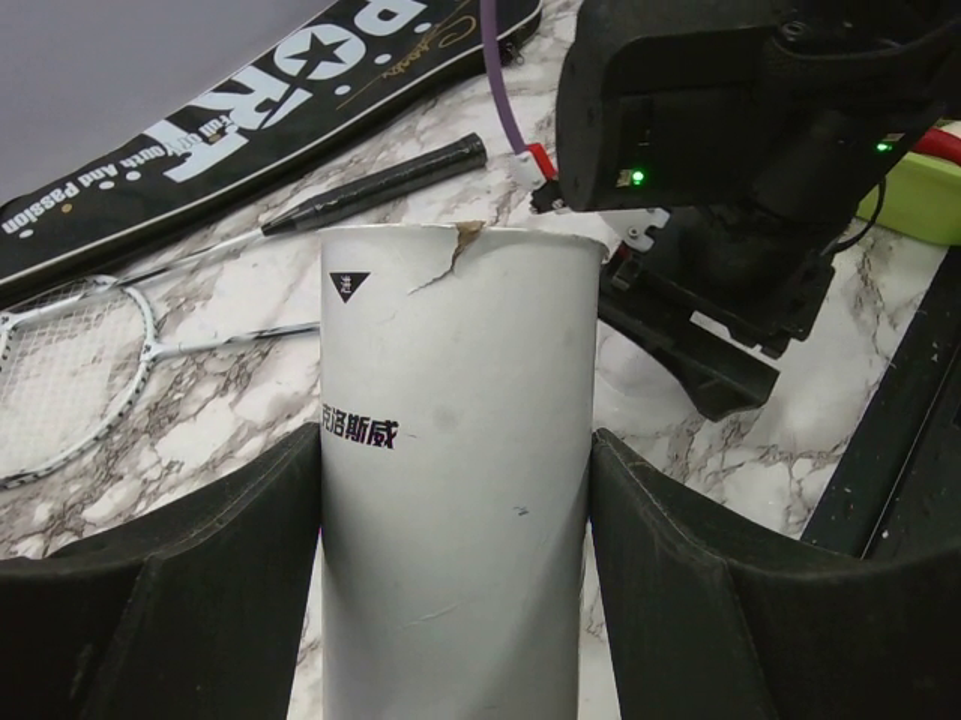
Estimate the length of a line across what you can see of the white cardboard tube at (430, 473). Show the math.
Physical size: about 5.6 cm
Edge pixels: (323, 473), (584, 473)
Size in the image = 584 - 323 = 261 px
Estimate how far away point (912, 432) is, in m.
0.38
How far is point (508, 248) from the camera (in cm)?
10.7
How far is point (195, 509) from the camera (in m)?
0.09
